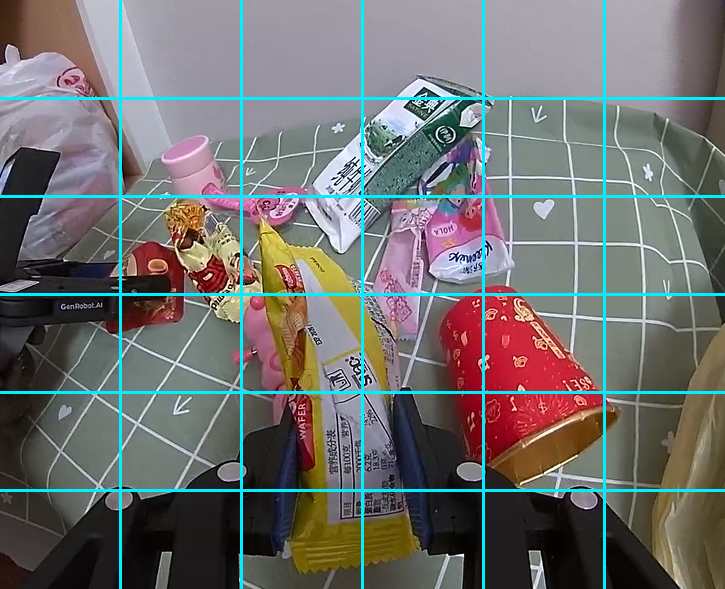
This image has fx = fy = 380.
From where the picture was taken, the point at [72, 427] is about 195mm away.
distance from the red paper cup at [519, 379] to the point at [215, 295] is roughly 199mm
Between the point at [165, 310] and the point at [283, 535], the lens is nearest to the point at [283, 535].
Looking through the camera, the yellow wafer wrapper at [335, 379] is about 103mm away.
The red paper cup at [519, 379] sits 139mm from the camera.
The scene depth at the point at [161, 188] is 388mm.
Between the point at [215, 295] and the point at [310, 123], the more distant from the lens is the point at [310, 123].
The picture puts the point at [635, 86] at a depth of 225mm.
